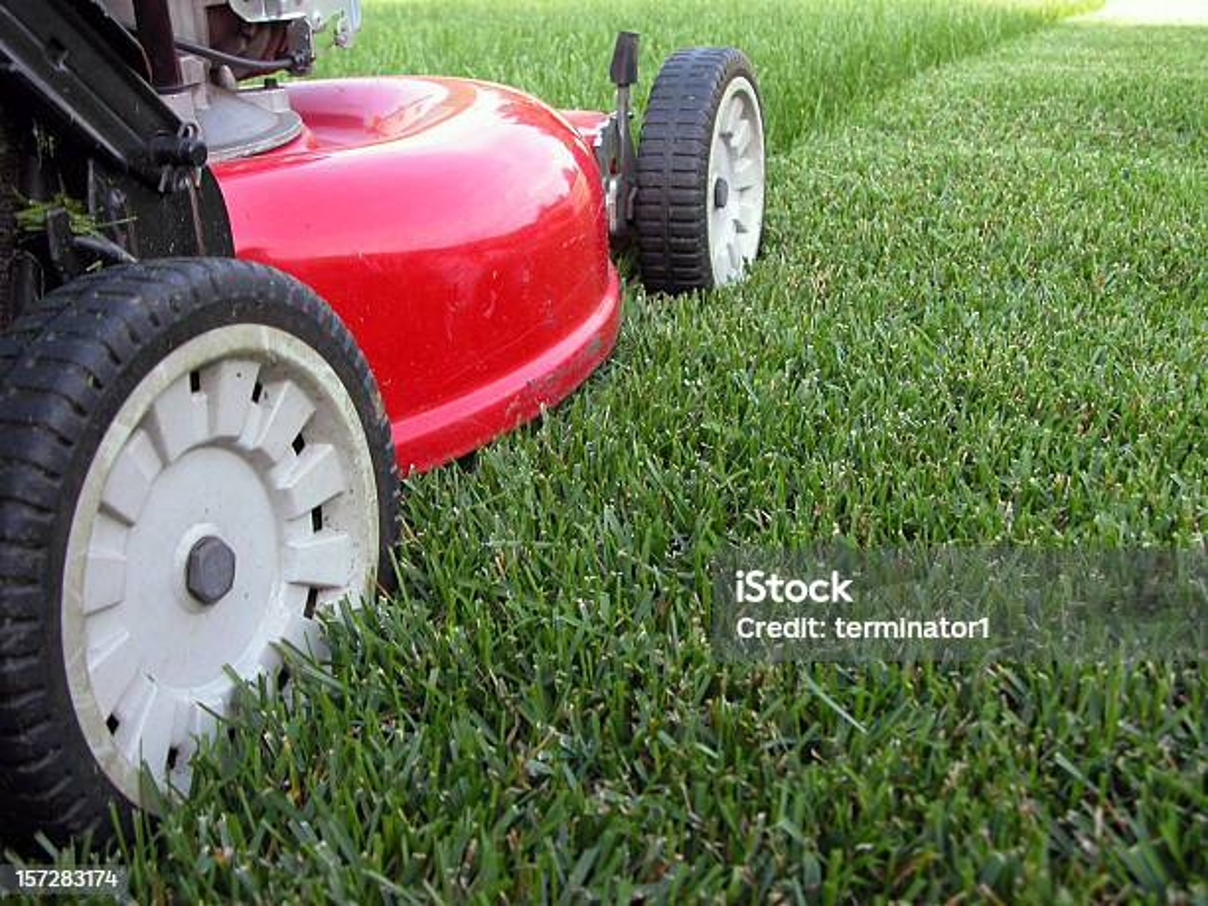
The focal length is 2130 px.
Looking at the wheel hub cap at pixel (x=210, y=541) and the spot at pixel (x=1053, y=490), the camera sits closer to the wheel hub cap at pixel (x=210, y=541).
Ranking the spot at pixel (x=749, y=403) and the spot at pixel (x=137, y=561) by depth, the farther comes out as the spot at pixel (x=749, y=403).
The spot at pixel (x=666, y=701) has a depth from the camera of 27.6 in.
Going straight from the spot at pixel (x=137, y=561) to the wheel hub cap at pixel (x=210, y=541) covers 1.1 in.
